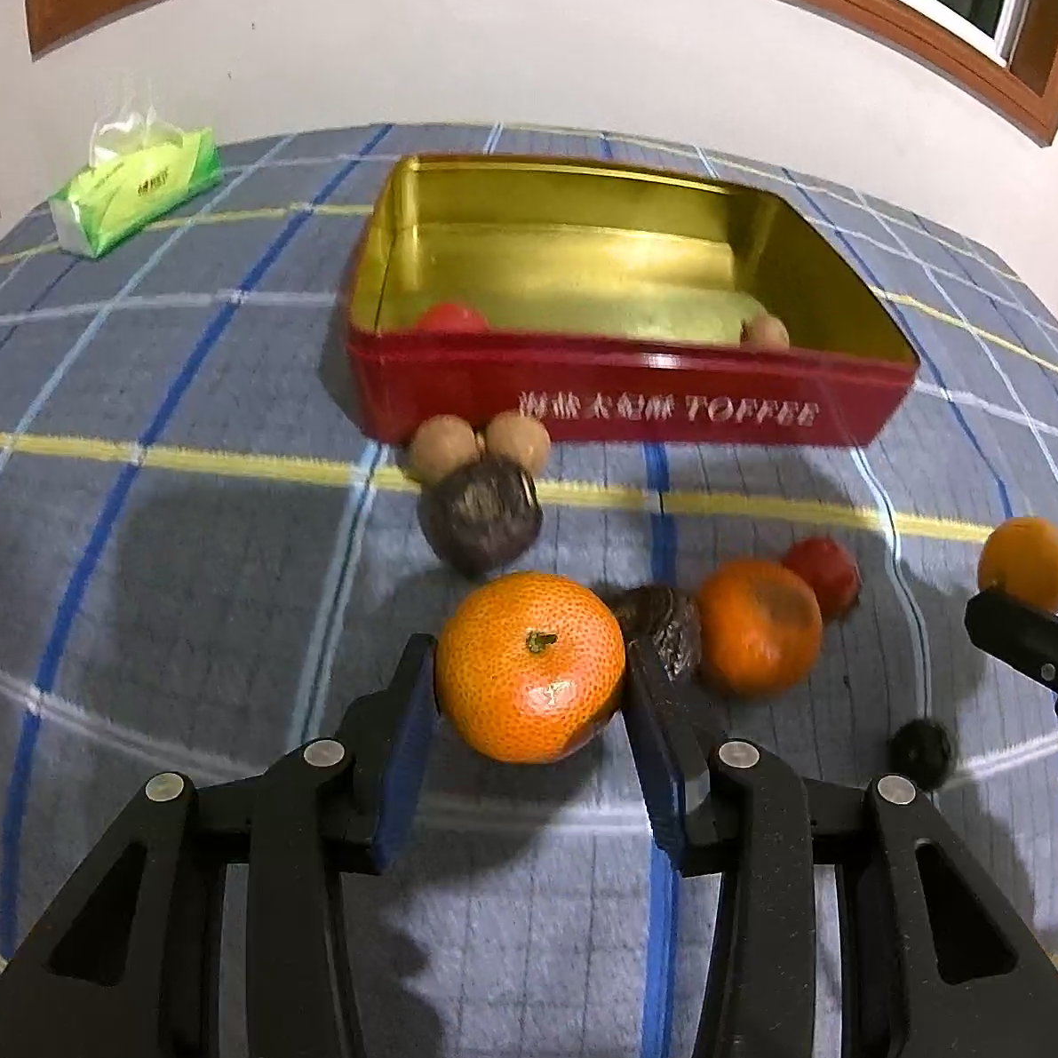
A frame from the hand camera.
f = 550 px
If you faced the camera, which of your ears, right or left, would be nearer to the green tissue pack? Format: JSON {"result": "right"}
Which side border of the image, left or right, has more space between it and the green tissue pack? Format: JSON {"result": "right"}
If this were one lens of a stereo pair, which would show the larger disparity between left and right images: the orange at (533, 649) or the green tissue pack? Format: JSON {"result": "the orange"}
A laser rangefinder at the camera fires one pulse that strikes both the orange at (533, 649) and the green tissue pack. Does the reflection off the orange at (533, 649) come back later? Format: JSON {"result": "no"}
